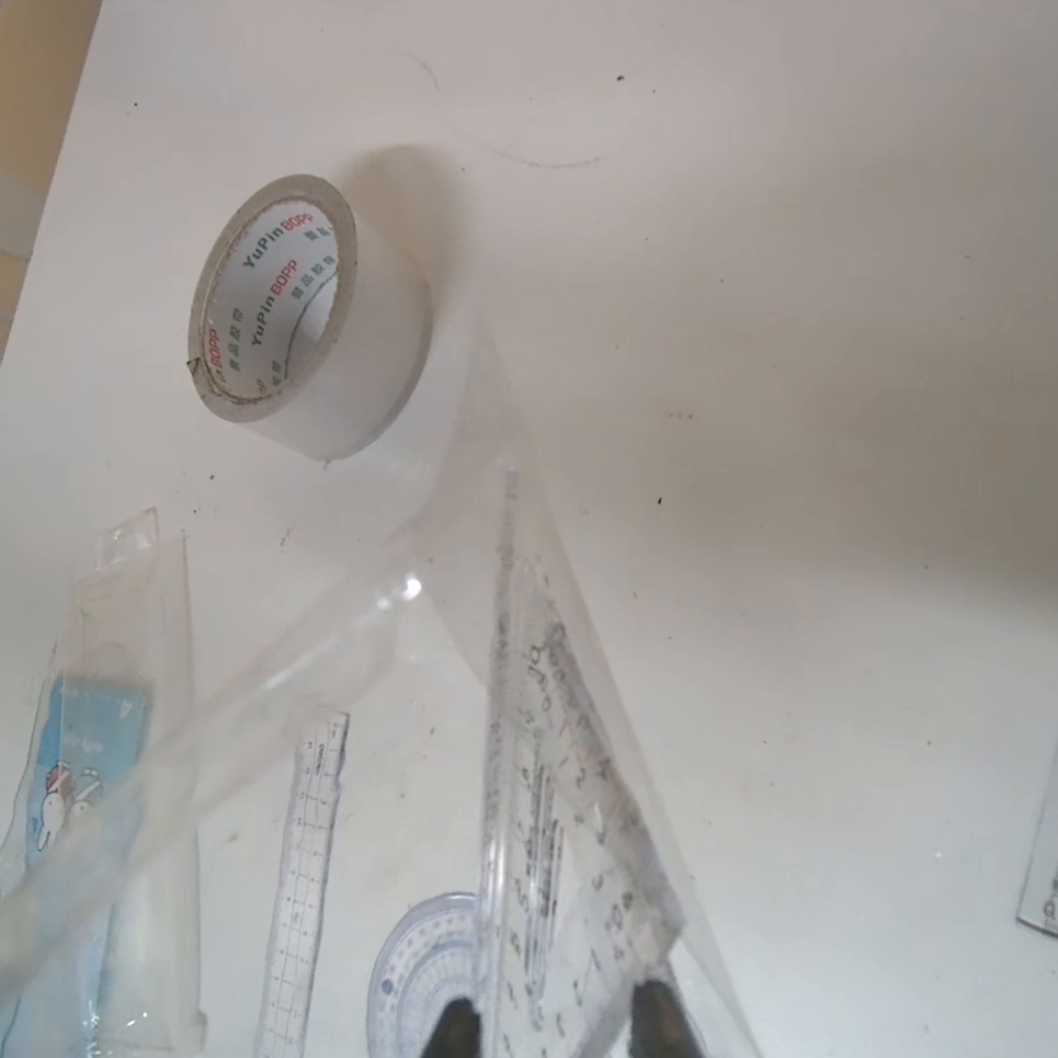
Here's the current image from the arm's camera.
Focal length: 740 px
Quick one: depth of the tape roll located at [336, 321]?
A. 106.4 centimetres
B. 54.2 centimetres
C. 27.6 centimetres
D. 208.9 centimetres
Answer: C
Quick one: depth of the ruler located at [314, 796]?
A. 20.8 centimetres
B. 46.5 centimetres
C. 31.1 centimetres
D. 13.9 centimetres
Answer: C
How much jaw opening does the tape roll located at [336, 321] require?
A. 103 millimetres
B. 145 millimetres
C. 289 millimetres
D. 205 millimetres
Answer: A
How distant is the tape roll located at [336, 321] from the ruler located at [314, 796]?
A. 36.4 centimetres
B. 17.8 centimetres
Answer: B
